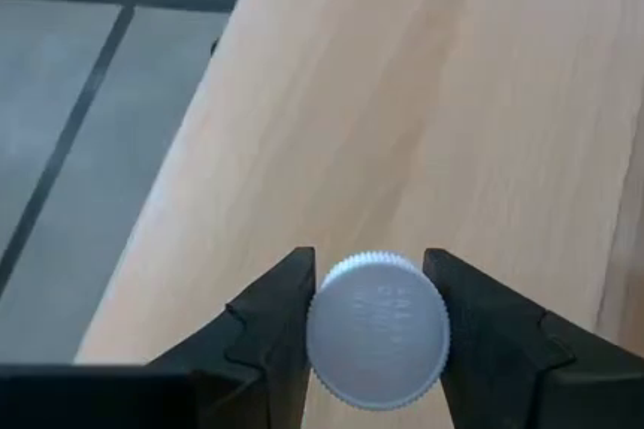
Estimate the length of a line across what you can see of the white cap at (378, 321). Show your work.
Physical size: about 2.7 cm
Edges: (378, 251), (378, 408)
Size in pixels = 408 - 251 = 157 px
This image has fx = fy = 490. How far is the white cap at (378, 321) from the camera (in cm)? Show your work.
Distance from the camera = focal length * physical size / size in pixels = 490 * 2.7 / 157 = 8.4 cm
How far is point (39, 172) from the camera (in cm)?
158.6
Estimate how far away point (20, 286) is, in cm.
146.2
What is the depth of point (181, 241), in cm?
20.8
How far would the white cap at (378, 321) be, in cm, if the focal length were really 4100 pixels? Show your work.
Distance from the camera = focal length * physical size / size in pixels = 4100 * 2.7 / 157 = 70.5 cm
